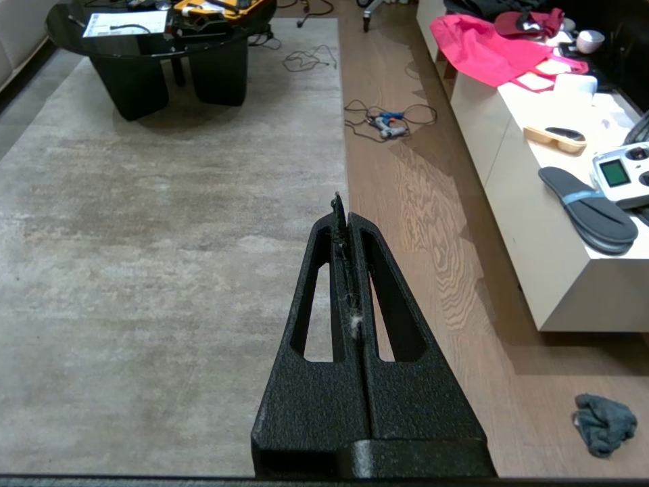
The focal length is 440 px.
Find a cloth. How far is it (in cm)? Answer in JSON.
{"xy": [604, 423], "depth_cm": 101.7}
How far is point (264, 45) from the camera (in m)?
2.469
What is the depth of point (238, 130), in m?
1.921
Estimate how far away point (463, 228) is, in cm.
152.4
